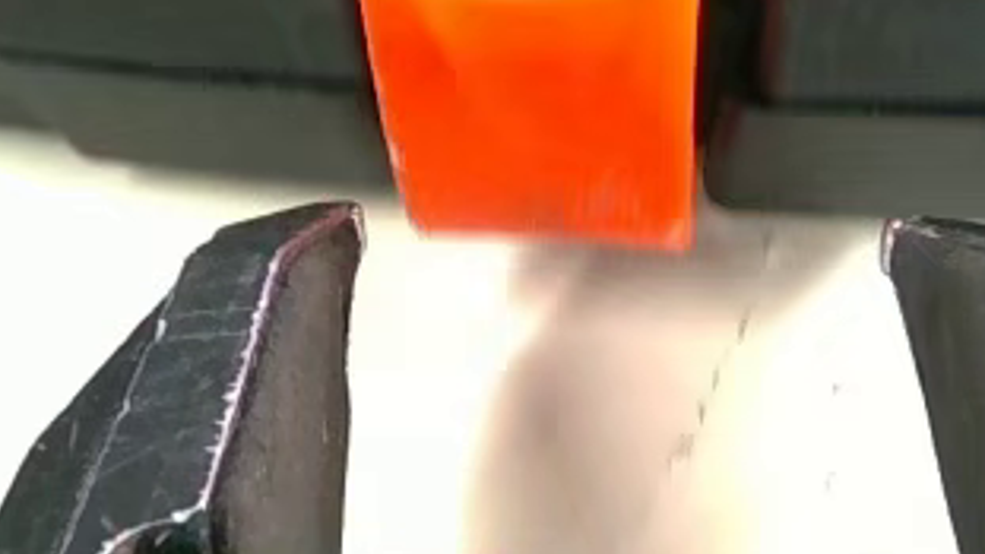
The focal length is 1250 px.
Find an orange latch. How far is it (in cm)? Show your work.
Location: (524, 61)
Endpoints: (369, 57), (699, 63)
Apparent size = √((699 − 369)² + (63 − 57)²) = 330 px
Real size ≈ 2.6 cm
Distance from the camera = focal length × real size / apparent size = 1250 × 2.6 / 330 = 9.8 cm
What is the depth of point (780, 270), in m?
0.14
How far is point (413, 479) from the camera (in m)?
0.13
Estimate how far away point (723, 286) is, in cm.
13.8
